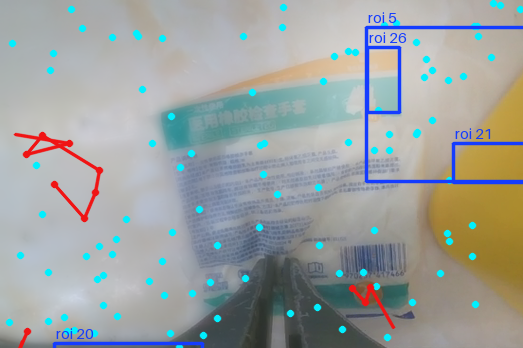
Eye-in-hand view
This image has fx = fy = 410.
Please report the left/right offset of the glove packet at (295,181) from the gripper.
right: 0.6cm
